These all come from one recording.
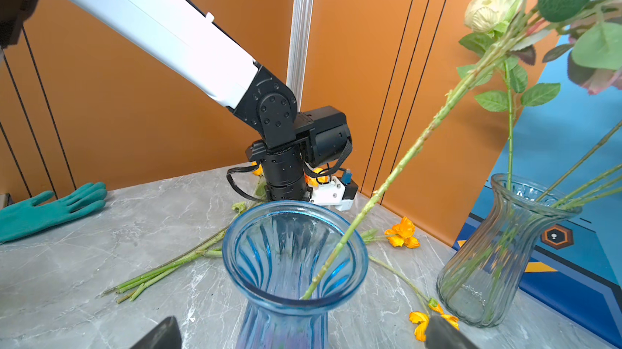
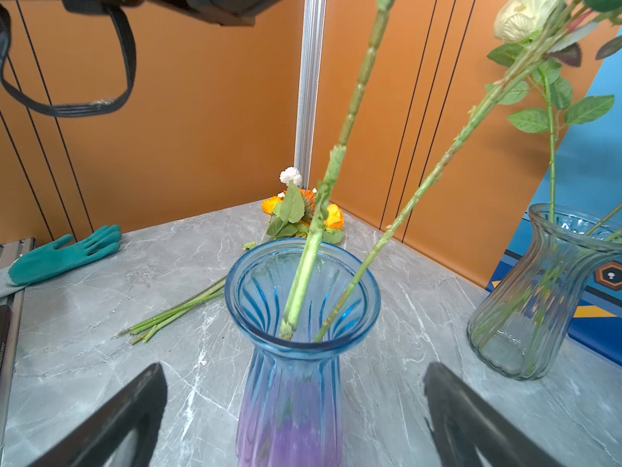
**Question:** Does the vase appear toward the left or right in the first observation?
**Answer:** right

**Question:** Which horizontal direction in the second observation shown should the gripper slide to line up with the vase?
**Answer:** right

